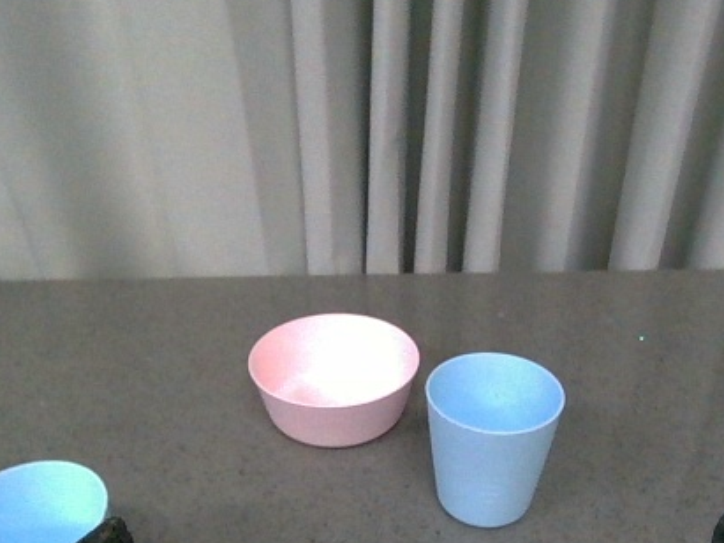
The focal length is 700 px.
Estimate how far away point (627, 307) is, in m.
0.671
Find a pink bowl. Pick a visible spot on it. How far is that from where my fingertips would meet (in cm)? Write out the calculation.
Where the fingertips would meet: at (416, 534), depth ≈ 10.0 cm
Pink bowl: at (332, 376), depth ≈ 55.3 cm
Ahead = object depth − fingertip depth = 55.3 − 10.0 = 45.3 cm
Right of the fingertips ≈ -3.1 cm
Down from the fingertips ≈ -2.3 cm
Straight-line distance = √(ahead² + right² + down²) = √(45.3² + (-3.1)² + (-2.3)²) = 45.5 cm
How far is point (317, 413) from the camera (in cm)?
45.9
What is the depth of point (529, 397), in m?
0.427
